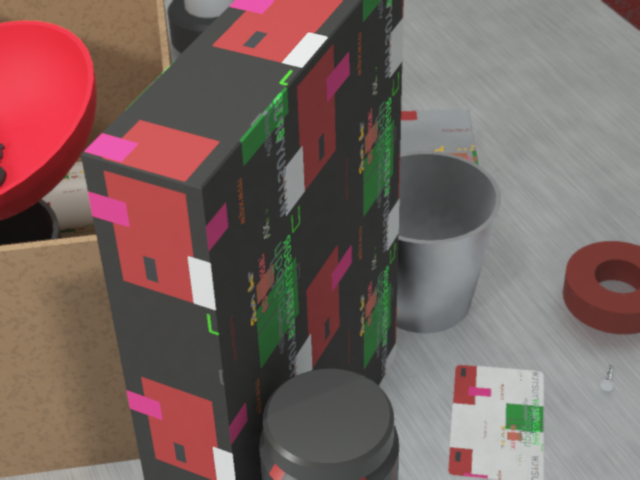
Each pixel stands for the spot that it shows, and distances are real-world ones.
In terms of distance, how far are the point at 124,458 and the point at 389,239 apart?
200 millimetres

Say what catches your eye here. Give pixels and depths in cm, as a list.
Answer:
- card (497, 424): 72.0 cm

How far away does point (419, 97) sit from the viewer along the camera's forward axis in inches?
38.46

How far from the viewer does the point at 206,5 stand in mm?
1003

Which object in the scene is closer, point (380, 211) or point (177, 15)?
point (380, 211)

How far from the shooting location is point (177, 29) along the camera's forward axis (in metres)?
1.013

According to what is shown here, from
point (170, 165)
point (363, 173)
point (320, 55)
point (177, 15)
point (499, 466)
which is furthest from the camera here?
point (177, 15)

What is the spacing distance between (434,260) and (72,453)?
9.39 inches

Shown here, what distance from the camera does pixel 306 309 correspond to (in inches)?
23.06

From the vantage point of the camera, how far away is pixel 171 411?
0.546m

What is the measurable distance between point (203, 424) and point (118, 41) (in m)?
0.402

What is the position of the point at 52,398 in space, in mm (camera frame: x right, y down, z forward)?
(-146, 87, 664)

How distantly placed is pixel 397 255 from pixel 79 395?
0.197m

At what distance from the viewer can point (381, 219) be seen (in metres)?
0.658

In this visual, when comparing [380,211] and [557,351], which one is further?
[557,351]

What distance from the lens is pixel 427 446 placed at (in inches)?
27.94

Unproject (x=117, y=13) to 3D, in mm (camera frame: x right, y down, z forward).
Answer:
(-141, -158, 848)

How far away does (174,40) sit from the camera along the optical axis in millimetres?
1027
